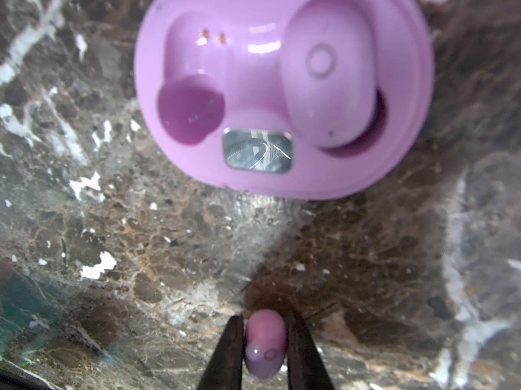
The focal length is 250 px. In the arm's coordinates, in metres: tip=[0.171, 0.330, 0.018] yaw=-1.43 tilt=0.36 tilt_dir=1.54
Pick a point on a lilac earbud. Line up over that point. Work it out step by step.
Lilac earbud: pixel (265, 343)
Spot straight below the gripper: (260, 328)
Gap right in the picture ≈ 0.005 m
Gap up in the picture ≈ 0.005 m, after correcting for the viewing angle (in raw pixels, the point is below the landing spot)
Picture right, in the arm's axes = (cos(yaw), sin(yaw)) = (cos(-1.43), sin(-1.43)) = (0.140, -0.990)
Picture up, in the arm's axes = (-sin(yaw), cos(yaw)) = (0.990, 0.140)
Move = gap right × picture right + gap up × picture up = 0.005 × (0.140, -0.990) + 0.005 × (0.990, 0.140) = (0.006, -0.004) m
Goal = tip + move = (0.171, 0.330) + (0.006, -0.004) = (0.177, 0.326) m
Length of the move = √(0.006² + (-0.004)²) = 0.007 m
Lined up before moving (within 0.02 m)? 0.007 < 0.02, so yes
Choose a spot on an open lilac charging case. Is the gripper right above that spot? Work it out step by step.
Open lilac charging case: pixel (256, 184)
Spot straight below the gripper: (260, 328)
Gap right in the picture ≈ 0.004 m
Gap up in the picture ≈ 0.061 m
Picture right, in the arm's axes = (cos(yaw), sin(yaw)) = (cos(-1.43), sin(-1.43)) = (0.140, -0.990)
Picture up, in the arm's axes = (-sin(yaw), cos(yaw)) = (0.990, 0.140)
Move = gap right × picture right + gap up × picture up = 0.004 × (0.140, -0.990) + 0.061 × (0.990, 0.140) = (0.061, 0.005) m
Goal = tip + move = (0.171, 0.330) + (0.061, 0.005) = (0.232, 0.335) m
Length of the move = √(0.061² + 0.005²) = 0.061 m
Lined up (within 0.02 m)? 0.061 ≥ 0.02, so no
